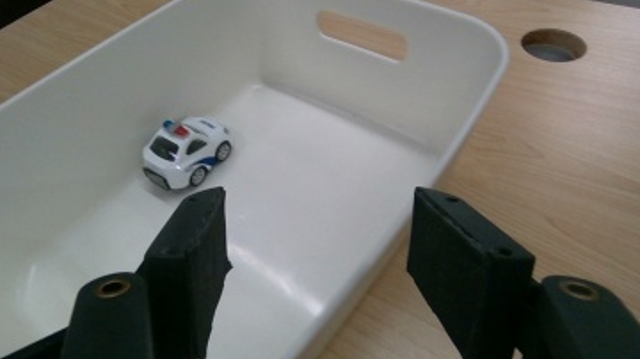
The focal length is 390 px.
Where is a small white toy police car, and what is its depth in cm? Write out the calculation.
Position in the image: (187, 146)
Endpoints: (153, 182), (214, 121)
Size in the image = sqrt((214 - 153)^2 + (182 - 121)^2) = 86 px
Actual size ≈ 6.0 cm
Depth = focal length * actual size / size in the image = 390 * 6.0 / 86 = 27.2 cm
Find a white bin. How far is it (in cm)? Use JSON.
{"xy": [38, 208], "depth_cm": 23.8}
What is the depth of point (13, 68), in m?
0.403
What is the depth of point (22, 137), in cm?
21.5
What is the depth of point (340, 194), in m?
0.259
